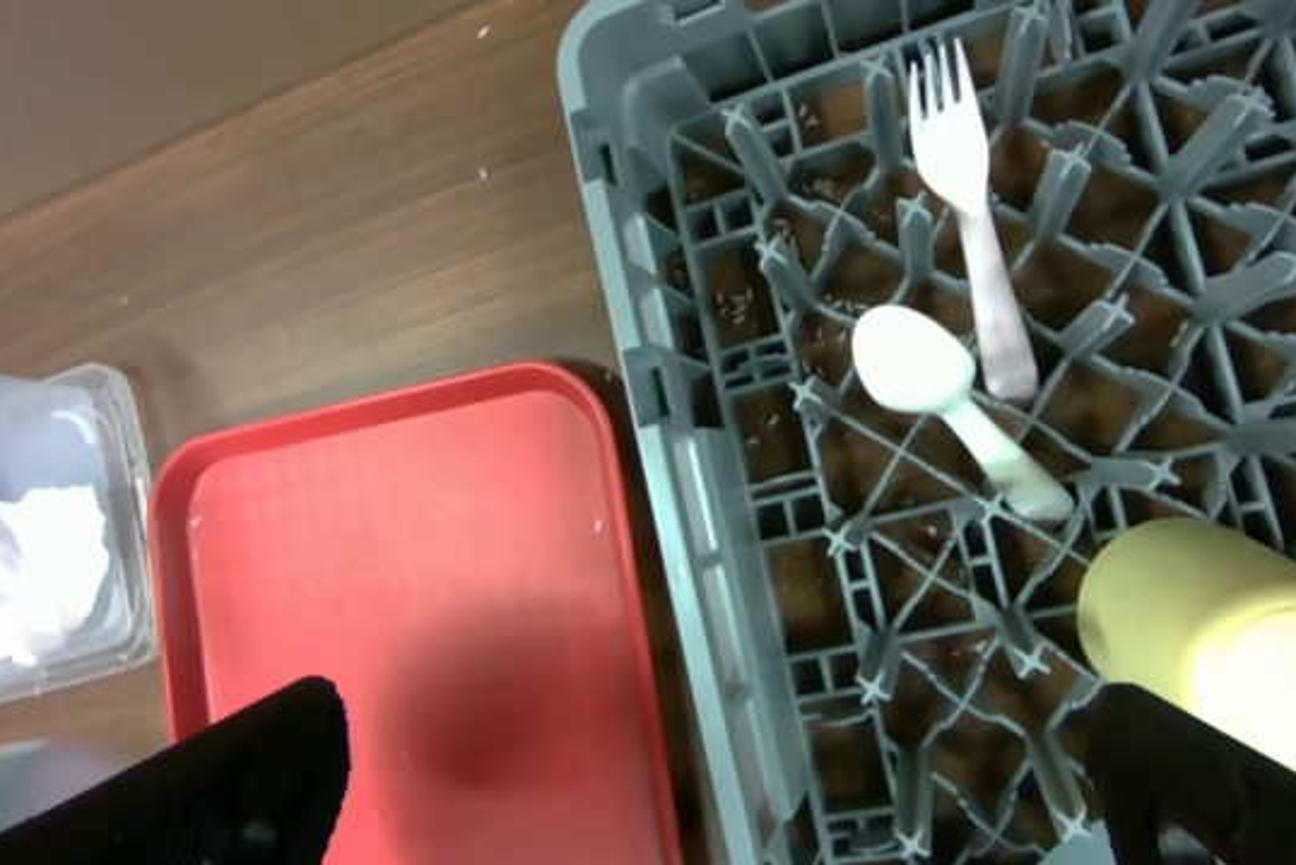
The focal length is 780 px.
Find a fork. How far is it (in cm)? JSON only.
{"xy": [943, 97], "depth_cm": 26.7}
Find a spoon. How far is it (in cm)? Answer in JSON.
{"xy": [914, 362], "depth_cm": 24.2}
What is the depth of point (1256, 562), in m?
0.23
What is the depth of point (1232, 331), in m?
0.31
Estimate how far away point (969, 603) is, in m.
0.33
